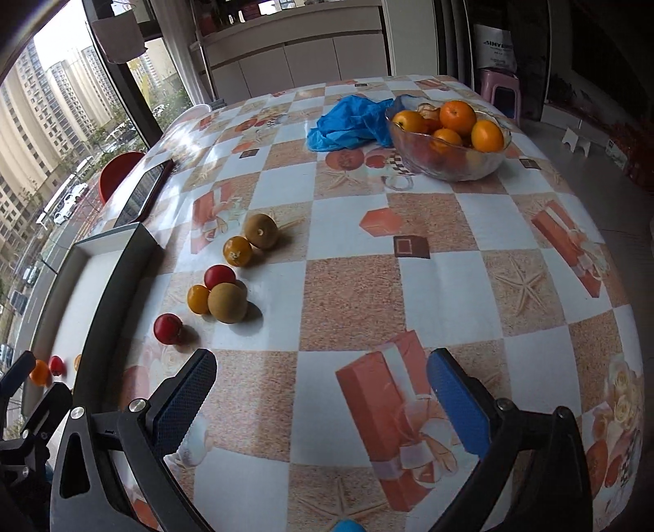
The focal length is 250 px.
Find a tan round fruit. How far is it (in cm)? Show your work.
Position in the image: (228, 300)
Edges: (227, 283), (227, 323)
Apparent span = 323 − 283 = 40 px
Physical span ≈ 2.6 cm
Distance = focal length × physical span / apparent span = 250 × 2.6 / 40 = 16.2 cm
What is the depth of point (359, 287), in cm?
16.1
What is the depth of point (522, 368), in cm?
10.9
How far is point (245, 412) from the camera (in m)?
0.131
